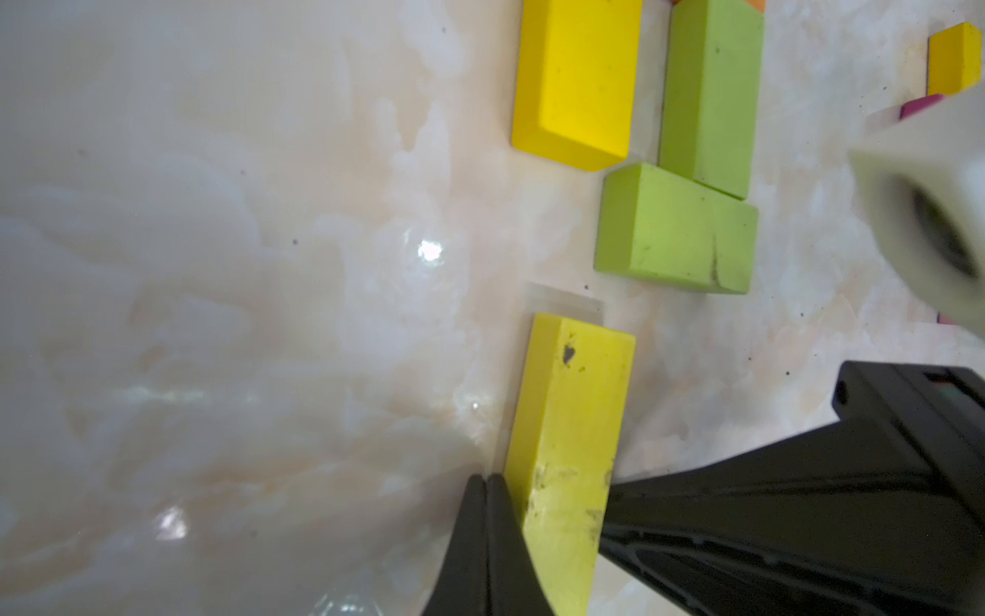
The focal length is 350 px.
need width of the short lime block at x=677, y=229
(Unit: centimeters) Approx. 3.2 cm
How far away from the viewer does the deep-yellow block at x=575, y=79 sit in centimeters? Approx. 8.7 cm
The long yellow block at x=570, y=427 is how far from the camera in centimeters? Approx. 9.1 cm
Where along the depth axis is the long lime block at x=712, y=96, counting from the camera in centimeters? Approx. 11.1 cm
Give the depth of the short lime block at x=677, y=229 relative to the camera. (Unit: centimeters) Approx. 10.7 cm
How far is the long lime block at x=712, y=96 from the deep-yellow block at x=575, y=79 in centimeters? Approx. 5.6 cm
